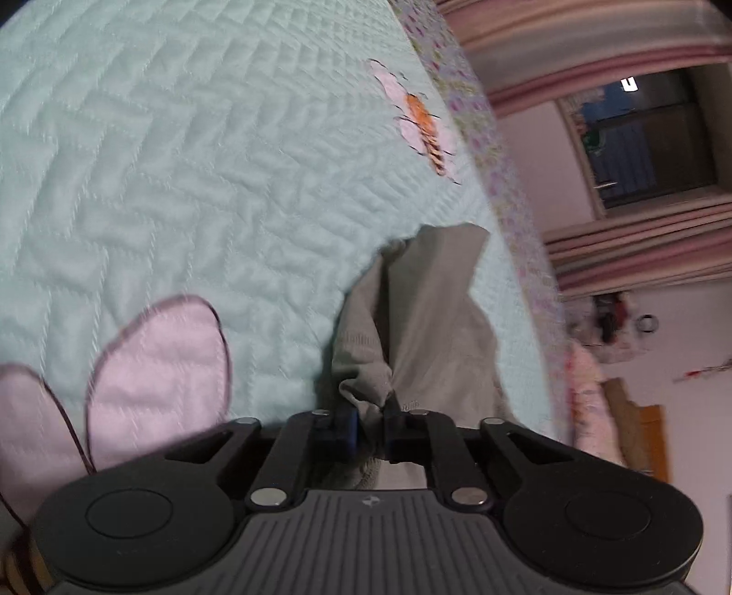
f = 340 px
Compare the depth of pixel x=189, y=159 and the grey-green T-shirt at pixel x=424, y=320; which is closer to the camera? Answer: Pixel x=189, y=159.
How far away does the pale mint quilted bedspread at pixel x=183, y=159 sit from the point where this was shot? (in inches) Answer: 3.8 in.
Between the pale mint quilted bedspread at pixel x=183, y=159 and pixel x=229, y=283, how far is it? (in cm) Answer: 4.8 cm.
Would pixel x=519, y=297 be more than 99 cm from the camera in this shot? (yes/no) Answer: No.
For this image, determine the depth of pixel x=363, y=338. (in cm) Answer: 15.0 cm.
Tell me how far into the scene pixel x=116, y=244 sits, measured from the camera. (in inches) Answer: 3.0 in.
